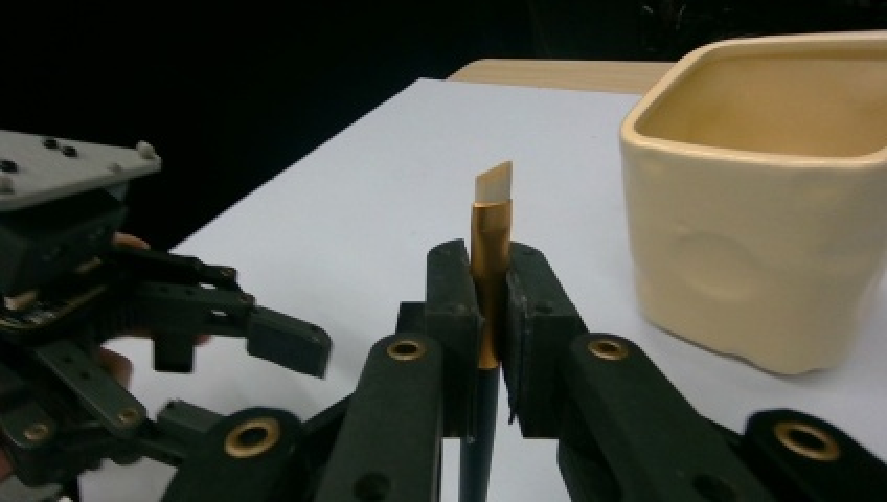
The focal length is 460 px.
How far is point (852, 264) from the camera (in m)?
0.142
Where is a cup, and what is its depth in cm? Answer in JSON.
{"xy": [752, 134], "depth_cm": 20.3}
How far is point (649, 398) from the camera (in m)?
0.060
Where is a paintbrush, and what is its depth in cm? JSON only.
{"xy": [490, 210], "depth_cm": 9.0}
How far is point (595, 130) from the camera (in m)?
0.381
